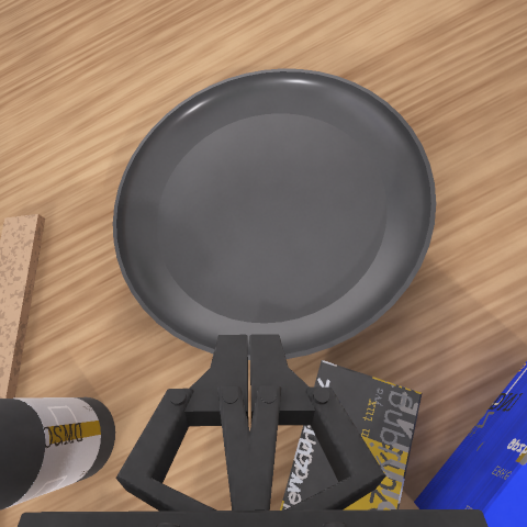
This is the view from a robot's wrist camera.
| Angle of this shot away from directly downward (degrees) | 20° |
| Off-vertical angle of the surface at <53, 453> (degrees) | 0° |
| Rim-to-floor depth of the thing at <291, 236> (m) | 0.016m |
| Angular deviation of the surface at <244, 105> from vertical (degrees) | 63° |
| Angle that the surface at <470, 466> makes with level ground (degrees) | 90° |
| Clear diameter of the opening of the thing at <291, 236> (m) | 0.179m |
